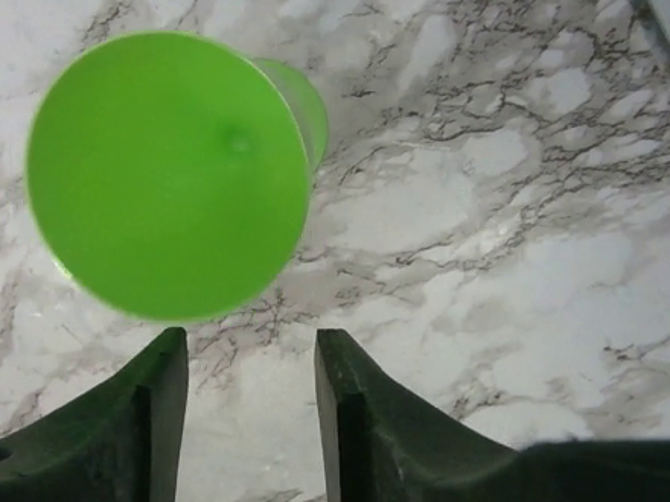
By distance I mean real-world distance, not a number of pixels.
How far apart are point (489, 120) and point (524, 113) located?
1.8 centimetres

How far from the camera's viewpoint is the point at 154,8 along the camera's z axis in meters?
0.308

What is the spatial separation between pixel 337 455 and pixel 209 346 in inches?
10.37

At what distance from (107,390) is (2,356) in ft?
1.068

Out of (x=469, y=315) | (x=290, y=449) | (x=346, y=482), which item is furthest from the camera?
(x=290, y=449)

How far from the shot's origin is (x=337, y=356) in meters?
0.121

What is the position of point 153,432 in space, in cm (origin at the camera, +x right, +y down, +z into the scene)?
(-3.1, 3.1, 9.8)

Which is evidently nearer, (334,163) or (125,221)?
(125,221)

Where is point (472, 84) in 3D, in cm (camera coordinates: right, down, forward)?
(6.9, -8.5, 31.3)

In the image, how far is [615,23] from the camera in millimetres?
304

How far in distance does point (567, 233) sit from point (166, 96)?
241mm

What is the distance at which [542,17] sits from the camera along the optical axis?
30.5 cm

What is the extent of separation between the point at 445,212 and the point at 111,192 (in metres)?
0.200

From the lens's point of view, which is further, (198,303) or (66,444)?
(198,303)

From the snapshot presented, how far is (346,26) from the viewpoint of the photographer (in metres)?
0.308

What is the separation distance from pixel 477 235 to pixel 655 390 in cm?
13.9

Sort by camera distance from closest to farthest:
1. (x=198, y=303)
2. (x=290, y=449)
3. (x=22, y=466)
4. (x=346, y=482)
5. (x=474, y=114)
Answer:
(x=22, y=466)
(x=346, y=482)
(x=198, y=303)
(x=474, y=114)
(x=290, y=449)

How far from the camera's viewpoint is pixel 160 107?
16.9cm

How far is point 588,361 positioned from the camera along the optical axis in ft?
1.156

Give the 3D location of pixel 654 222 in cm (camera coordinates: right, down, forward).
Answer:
(16.7, -1.5, 33.0)

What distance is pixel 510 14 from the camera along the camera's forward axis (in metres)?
0.304

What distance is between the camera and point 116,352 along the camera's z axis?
362 mm

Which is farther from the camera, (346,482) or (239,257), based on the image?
(239,257)
